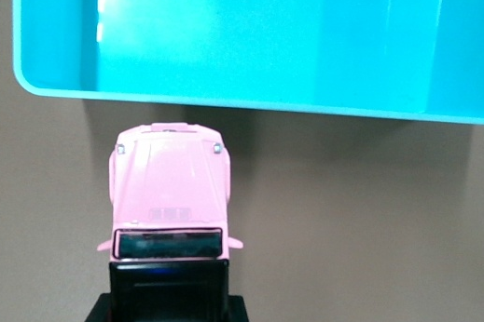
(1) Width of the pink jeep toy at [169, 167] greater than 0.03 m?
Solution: yes
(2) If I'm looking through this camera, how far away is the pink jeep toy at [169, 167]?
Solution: It's 15.0 cm away.
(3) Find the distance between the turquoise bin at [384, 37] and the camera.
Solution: It's roughly 30.4 cm from the lens.
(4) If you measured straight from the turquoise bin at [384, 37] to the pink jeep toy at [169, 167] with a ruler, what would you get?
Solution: My estimate is 25.8 cm.
